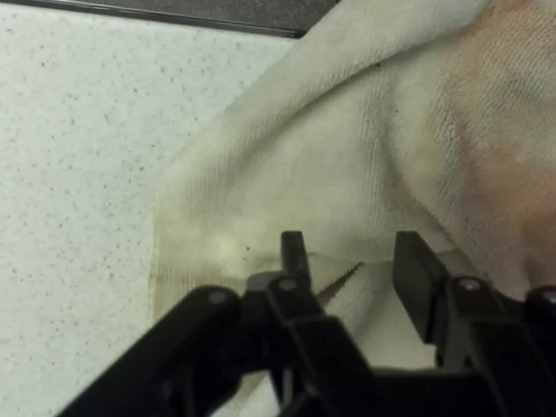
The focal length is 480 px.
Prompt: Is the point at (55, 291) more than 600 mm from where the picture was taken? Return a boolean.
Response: False

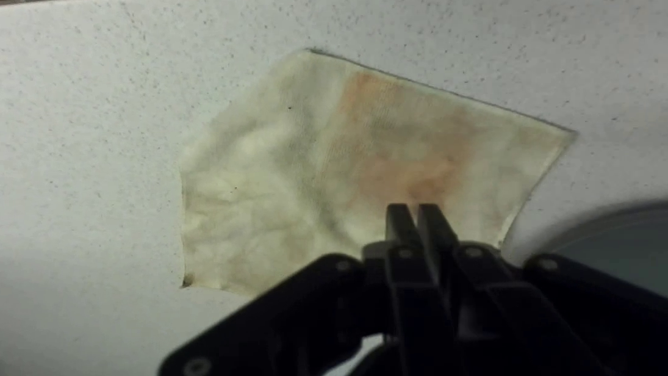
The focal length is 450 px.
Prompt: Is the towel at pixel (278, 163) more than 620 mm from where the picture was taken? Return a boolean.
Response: False

